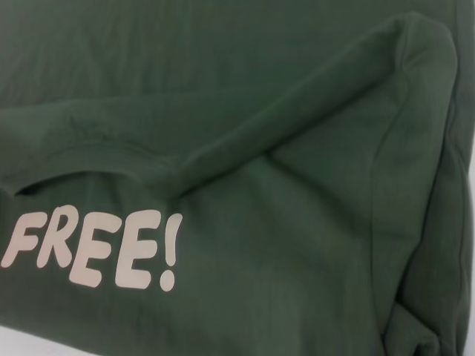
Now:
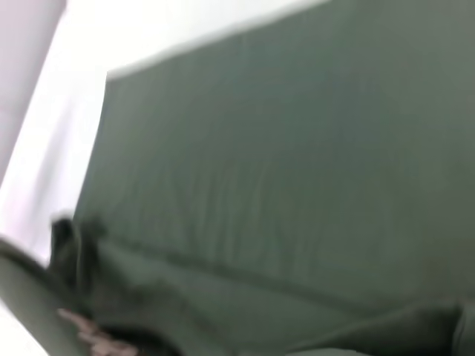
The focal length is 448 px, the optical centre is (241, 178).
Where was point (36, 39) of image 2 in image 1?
out of view
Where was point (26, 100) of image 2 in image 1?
out of view
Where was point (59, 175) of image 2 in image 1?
out of view
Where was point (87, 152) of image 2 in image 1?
out of view
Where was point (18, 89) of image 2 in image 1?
out of view
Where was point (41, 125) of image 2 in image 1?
out of view
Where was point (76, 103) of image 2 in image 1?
out of view
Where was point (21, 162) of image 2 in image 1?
out of view
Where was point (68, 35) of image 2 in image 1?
out of view
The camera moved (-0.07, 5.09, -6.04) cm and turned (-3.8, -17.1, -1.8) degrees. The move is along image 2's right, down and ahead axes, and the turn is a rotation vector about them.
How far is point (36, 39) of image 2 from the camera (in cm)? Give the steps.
Match in image 1: out of view, so can't triangulate
Depth by eye ~ 86.0 cm
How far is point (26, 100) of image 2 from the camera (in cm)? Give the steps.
Match in image 1: out of view, so can't triangulate
Depth by eye ~ 85.8 cm
